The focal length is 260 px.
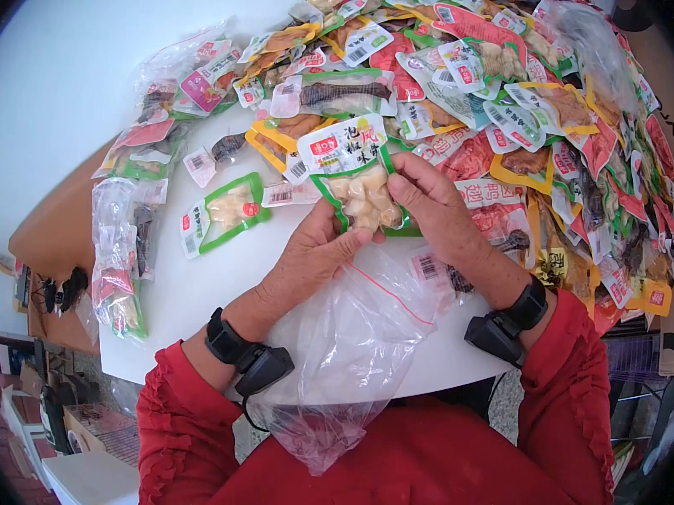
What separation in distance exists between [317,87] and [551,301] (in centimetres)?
37.1

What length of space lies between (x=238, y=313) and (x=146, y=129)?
38.2 cm

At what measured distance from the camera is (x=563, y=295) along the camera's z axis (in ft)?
0.639

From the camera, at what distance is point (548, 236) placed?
244mm

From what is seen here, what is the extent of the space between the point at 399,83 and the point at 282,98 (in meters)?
0.162

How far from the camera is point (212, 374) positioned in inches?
8.96

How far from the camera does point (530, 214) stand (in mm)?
256

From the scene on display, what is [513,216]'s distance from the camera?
0.859 ft

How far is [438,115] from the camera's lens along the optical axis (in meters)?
0.271

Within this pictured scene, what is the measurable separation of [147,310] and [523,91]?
0.587 metres

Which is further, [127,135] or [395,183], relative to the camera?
[127,135]

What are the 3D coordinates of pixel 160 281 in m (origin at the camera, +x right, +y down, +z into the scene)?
(-0.259, 0.043, 0.314)

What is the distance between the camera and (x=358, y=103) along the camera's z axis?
11.97 inches

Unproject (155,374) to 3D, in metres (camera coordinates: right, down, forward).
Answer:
(-0.194, 0.132, 0.205)

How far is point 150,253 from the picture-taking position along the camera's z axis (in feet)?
1.039

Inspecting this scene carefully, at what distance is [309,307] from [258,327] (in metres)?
0.063

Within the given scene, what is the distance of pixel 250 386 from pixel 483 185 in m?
0.344

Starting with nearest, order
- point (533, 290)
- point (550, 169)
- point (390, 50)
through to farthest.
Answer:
point (533, 290), point (550, 169), point (390, 50)

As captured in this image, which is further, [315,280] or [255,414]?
[255,414]

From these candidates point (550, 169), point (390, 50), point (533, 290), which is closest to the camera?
point (533, 290)

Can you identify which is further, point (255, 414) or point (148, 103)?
point (148, 103)

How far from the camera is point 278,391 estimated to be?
0.253m

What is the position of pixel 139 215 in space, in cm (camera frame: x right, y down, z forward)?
(-30.8, -5.9, 31.5)
